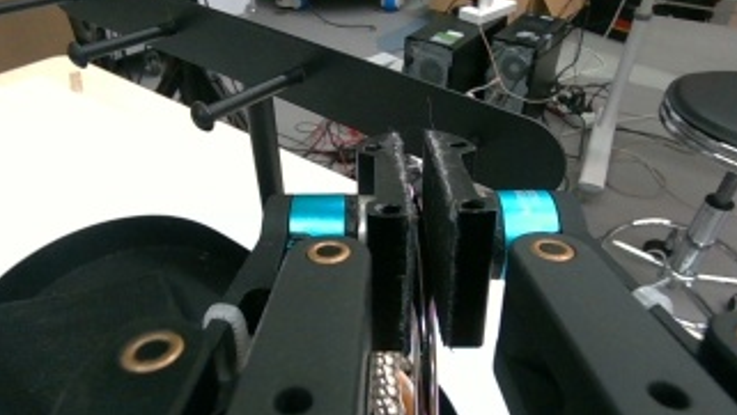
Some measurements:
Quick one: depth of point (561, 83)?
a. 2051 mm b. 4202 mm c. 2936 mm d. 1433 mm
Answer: a.
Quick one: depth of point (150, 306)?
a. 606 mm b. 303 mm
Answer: b.
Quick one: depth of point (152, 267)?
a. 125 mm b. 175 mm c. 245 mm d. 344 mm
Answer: d.
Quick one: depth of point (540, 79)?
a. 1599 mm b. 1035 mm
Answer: a.
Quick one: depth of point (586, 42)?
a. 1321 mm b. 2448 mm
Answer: b.
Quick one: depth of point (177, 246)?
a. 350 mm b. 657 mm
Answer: a.
